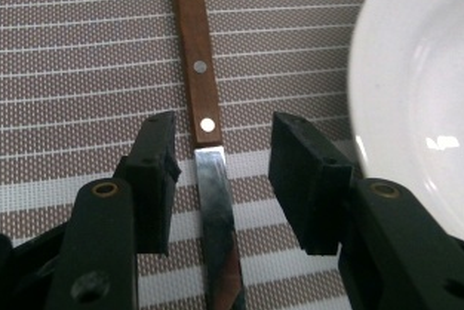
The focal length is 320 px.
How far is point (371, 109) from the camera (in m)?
0.127
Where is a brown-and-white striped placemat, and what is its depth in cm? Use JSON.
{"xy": [89, 70], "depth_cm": 15.4}
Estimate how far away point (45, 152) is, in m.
0.142
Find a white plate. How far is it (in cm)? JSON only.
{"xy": [427, 68], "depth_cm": 16.0}
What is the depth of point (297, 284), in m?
0.138
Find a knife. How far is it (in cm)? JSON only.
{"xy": [220, 254], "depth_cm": 13.4}
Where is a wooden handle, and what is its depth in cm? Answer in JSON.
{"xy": [191, 21], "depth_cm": 15.2}
